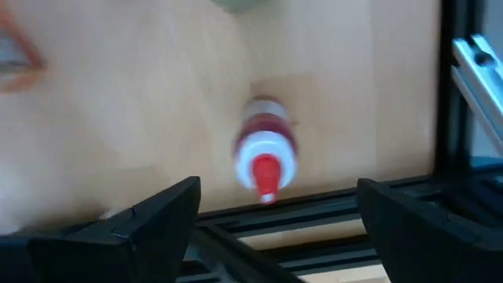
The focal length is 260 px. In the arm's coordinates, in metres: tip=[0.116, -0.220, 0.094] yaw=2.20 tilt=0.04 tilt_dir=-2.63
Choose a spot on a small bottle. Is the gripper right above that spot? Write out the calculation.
Small bottle: pixel (266, 145)
Going straight down, the gripper lands at: (277, 188)
Error right in the image ≈ -0.004 m
Error up in the image ≈ 0.015 m
Image right, in the arm's axes = (cos(yaw), sin(yaw)) = (cos(2.20), sin(2.20)) = (-0.589, 0.808)
Image up, in the arm's axes = (-sin(yaw), cos(yaw)) = (-0.808, -0.589)
Move = error right · image right + error up · image up = -0.004 · (-0.589, 0.808) + 0.015 · (-0.808, -0.589) = (-0.010, -0.012) m
Target = tip + move = (0.116, -0.220) + (-0.010, -0.012) = (0.106, -0.232) m
Distance to move = √((-0.010)² + (-0.012)²) = 0.016 m
Lined up (within 0.02 m)? 0.016 < 0.02, so yes
